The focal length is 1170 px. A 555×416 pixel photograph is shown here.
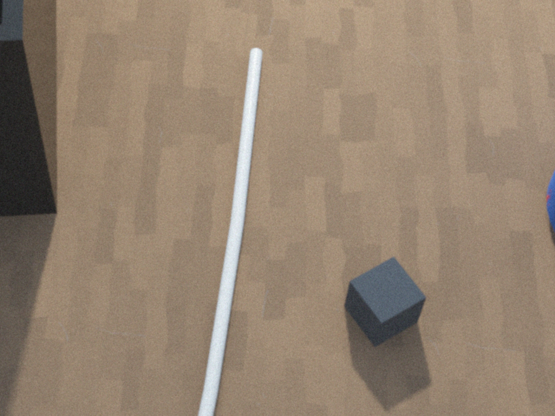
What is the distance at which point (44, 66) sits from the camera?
0.508m

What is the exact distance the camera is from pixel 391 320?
19.11 inches

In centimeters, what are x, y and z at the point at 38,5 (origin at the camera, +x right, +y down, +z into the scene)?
(-10.2, -8.6, 49.7)

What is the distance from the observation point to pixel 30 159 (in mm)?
490

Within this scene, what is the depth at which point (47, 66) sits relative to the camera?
521 mm

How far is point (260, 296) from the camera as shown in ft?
1.675

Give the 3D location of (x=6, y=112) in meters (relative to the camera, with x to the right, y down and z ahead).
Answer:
(-0.108, -0.038, 0.462)

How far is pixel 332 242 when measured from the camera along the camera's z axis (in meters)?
0.527

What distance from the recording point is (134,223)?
52.7cm

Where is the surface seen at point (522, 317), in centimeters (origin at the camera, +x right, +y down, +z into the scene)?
(10.7, 4.8, 51.2)

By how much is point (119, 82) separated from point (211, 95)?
0.149ft

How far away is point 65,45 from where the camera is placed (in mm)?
580

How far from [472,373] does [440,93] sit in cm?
14.9

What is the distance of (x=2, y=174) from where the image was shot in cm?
49.8

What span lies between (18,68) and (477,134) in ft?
0.757
